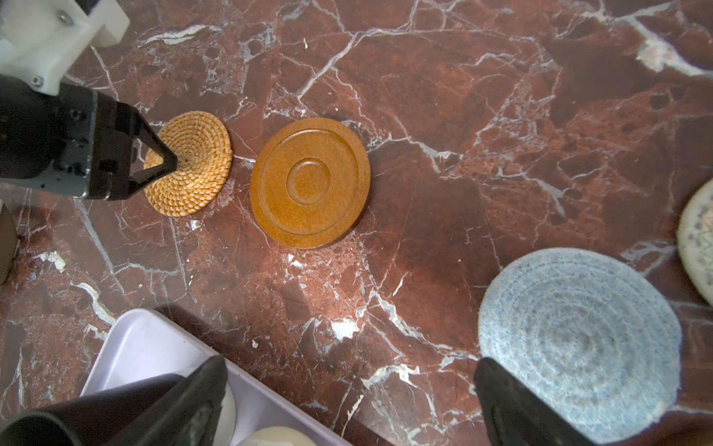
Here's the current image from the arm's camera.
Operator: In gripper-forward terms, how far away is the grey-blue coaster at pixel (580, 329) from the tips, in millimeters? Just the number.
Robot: 49
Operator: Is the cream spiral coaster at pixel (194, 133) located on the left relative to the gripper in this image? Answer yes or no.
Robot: Yes.
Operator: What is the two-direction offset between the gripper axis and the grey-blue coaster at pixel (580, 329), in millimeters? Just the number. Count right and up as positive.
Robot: [147, -37]
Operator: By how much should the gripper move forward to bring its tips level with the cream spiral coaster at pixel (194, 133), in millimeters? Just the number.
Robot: 212
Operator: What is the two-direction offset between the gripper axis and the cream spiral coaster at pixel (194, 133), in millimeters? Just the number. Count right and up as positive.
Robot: [-154, 49]
